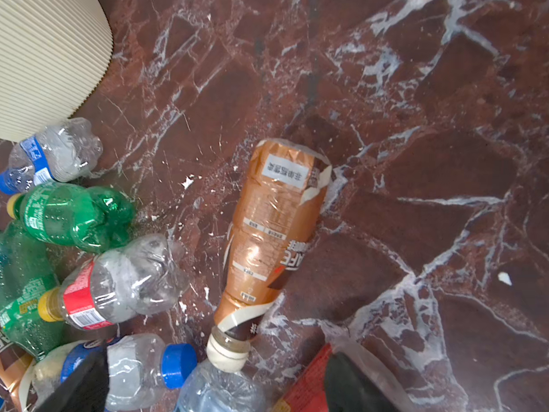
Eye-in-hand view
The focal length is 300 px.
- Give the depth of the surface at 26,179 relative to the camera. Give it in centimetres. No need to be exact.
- Around 31 cm.
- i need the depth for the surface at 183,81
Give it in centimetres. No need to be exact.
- Around 30 cm.
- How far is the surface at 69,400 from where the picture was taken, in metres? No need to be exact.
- Around 0.06 m.
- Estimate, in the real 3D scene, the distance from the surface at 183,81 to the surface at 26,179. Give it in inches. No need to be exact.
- Around 9 in.
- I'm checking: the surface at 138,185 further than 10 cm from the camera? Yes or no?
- Yes.
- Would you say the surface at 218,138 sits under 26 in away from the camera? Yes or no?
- Yes.
